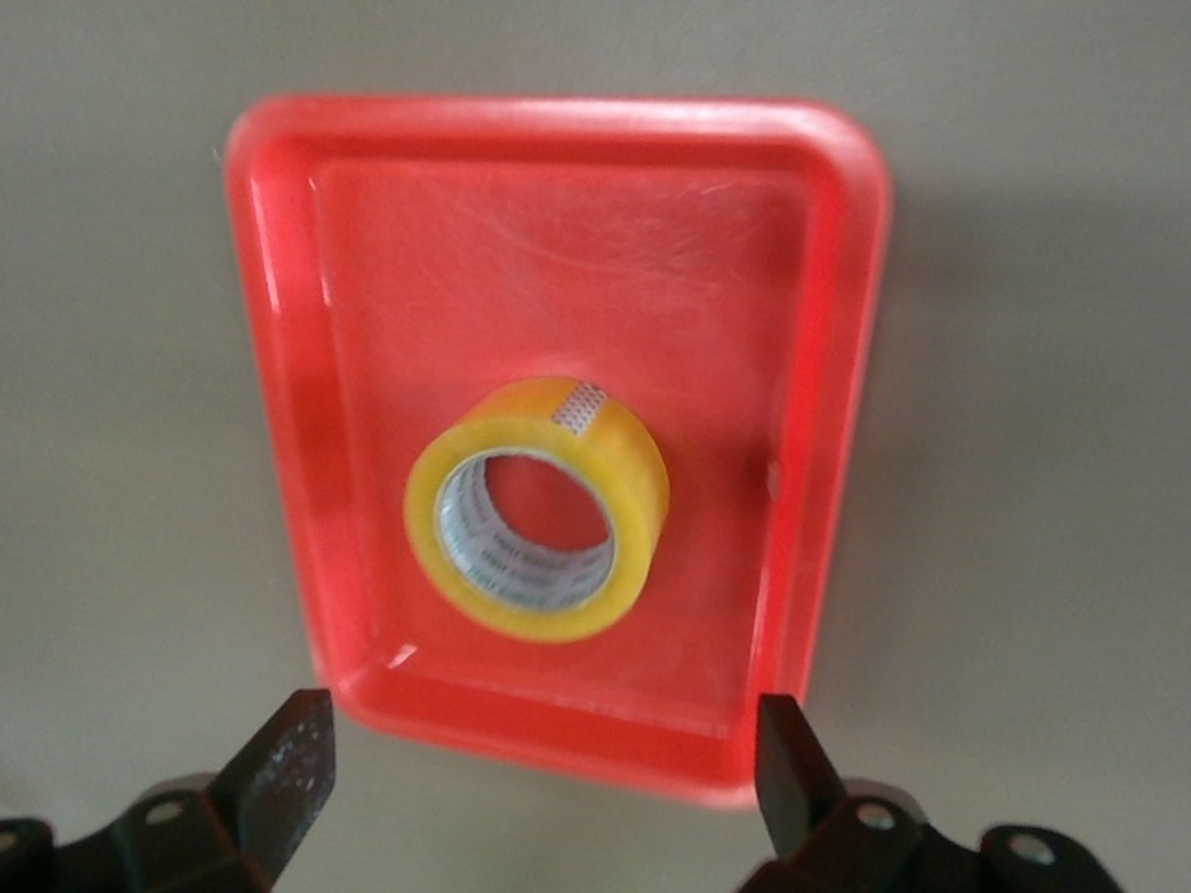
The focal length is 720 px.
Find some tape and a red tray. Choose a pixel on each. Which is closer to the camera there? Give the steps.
Tape: pixel (531, 590), depth ≈ 34.3 cm
Red tray: pixel (672, 252), depth ≈ 29.8 cm
Depths: 29.8 < 34.3
Closer: red tray
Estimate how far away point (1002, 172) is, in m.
0.259
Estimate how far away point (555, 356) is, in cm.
33.0
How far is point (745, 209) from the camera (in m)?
0.284
